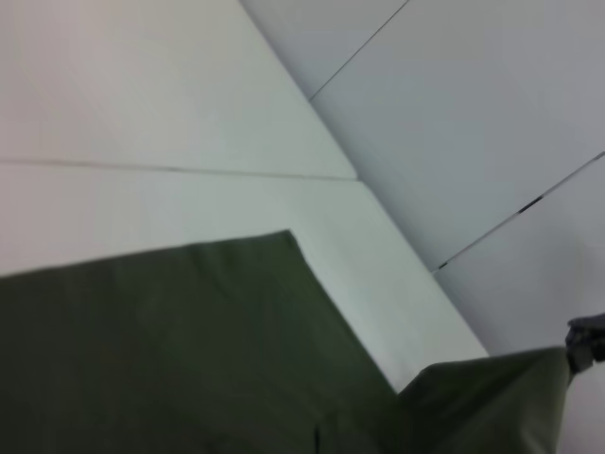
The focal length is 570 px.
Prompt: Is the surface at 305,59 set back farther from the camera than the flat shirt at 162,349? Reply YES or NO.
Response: YES

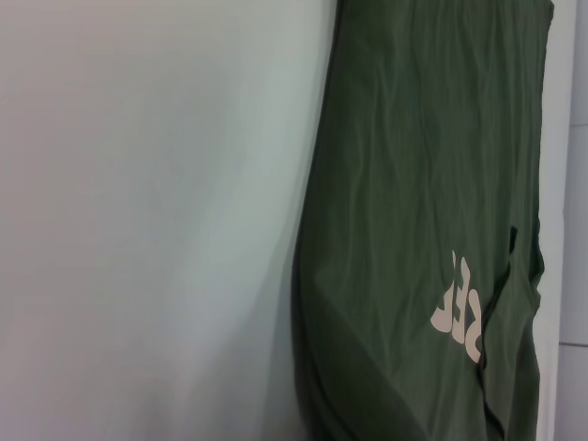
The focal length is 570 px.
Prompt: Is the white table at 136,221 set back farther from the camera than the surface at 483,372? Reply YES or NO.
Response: NO

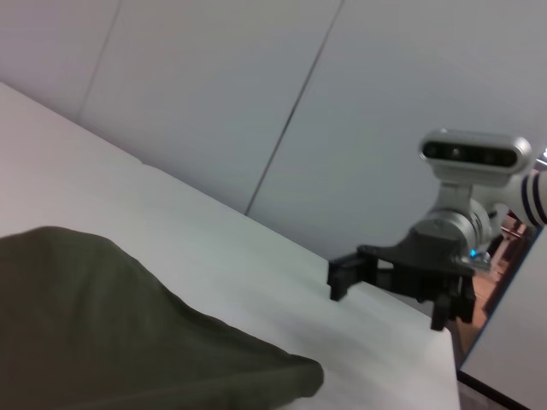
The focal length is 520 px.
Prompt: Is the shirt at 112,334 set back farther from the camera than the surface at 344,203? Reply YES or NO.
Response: NO

